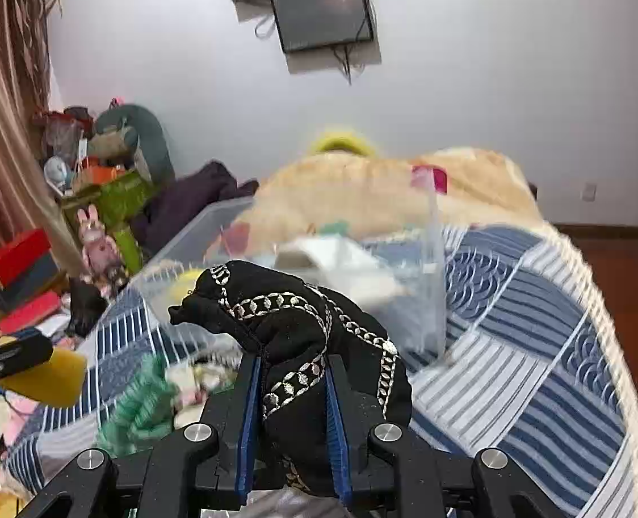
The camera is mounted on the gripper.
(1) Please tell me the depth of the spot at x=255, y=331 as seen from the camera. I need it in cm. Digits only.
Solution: 13.1
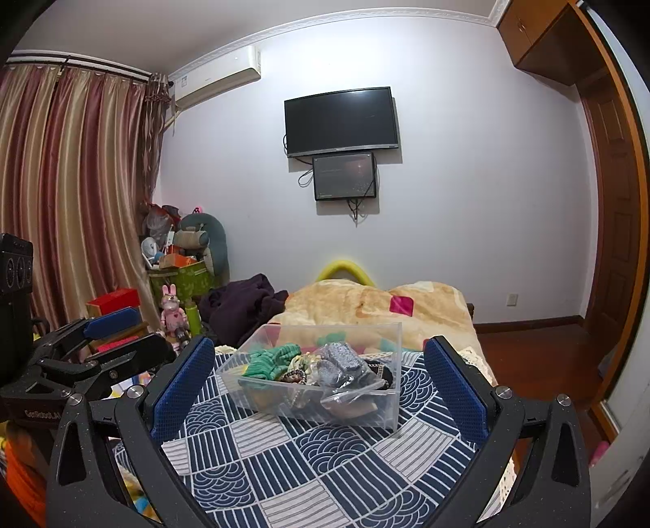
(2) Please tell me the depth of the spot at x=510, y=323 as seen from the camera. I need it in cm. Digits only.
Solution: 144.5
